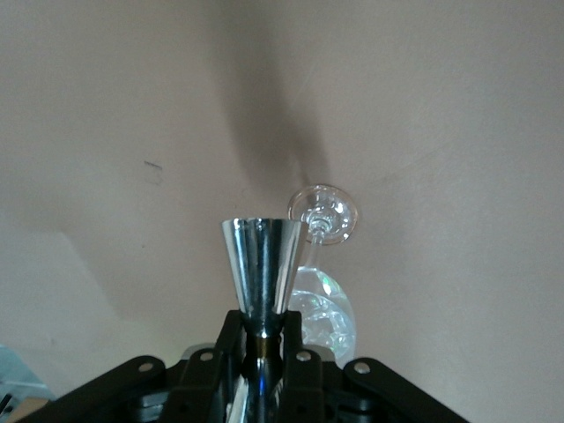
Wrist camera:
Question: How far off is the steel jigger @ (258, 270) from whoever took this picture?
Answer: 14.1 cm

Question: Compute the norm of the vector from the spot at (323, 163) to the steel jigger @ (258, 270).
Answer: 18.8 cm

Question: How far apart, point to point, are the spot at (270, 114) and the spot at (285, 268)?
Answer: 18.7 cm

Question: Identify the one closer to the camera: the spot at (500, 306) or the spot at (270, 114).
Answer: the spot at (270, 114)

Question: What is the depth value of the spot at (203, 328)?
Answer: 48.4 cm

